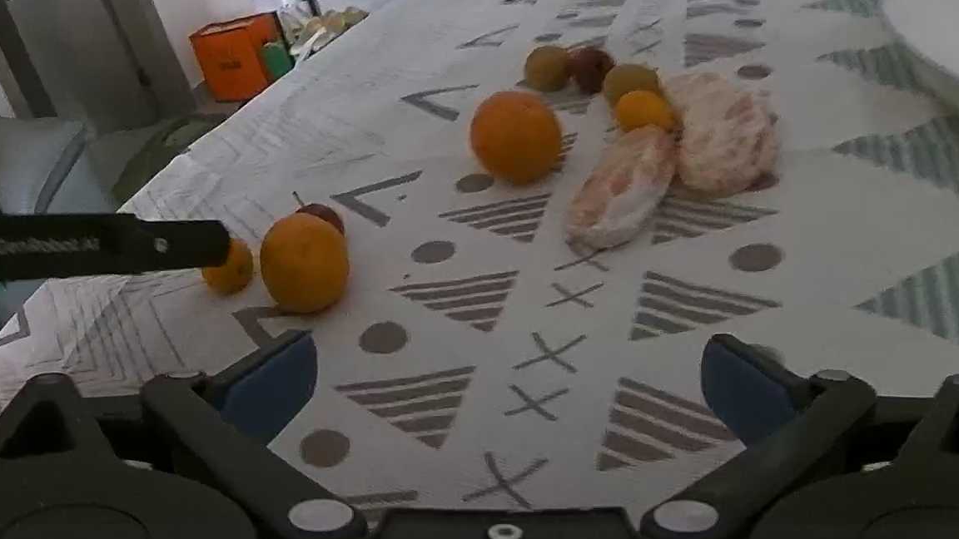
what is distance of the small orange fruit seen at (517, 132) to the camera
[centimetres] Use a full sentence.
The small orange fruit seen at (517, 132) is at a depth of 26.9 cm.

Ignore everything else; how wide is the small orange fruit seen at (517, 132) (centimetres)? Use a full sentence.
For the small orange fruit seen at (517, 132), the width is 3.9 cm.

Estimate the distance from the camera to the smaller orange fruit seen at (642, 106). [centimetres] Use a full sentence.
In this image, the depth of the smaller orange fruit seen at (642, 106) is roughly 28.3 cm.

